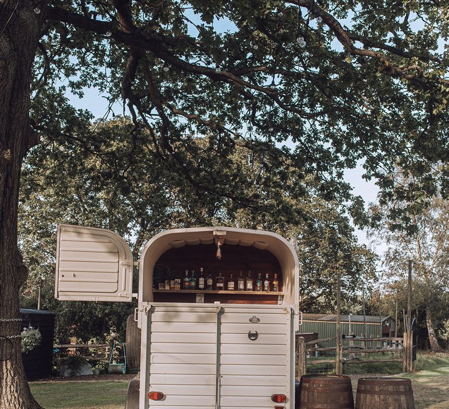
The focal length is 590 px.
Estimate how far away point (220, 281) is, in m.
9.969
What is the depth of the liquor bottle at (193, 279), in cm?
973.4
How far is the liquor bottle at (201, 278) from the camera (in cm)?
978.9
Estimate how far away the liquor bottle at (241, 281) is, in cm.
988.7
